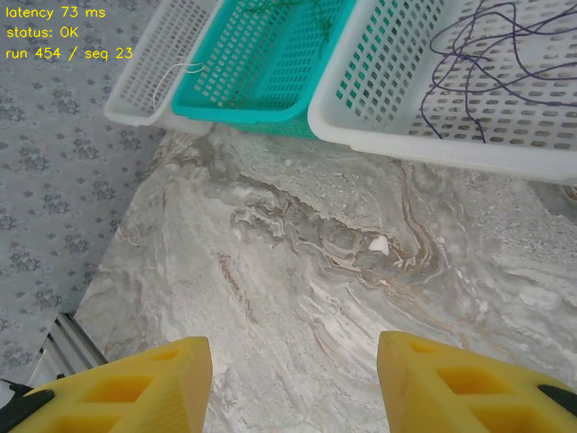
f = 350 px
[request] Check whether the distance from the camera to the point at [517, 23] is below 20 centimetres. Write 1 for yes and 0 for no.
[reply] 0
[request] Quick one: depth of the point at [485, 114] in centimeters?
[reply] 32.3
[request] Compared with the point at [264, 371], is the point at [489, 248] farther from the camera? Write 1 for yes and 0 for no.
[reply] 0
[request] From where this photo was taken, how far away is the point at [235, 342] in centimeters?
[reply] 40.3
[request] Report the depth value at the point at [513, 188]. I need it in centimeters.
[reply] 29.2
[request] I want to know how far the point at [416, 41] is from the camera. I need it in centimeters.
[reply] 36.8
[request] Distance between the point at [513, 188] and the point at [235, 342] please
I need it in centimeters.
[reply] 32.0
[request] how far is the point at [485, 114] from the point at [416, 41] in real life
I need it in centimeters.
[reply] 11.2
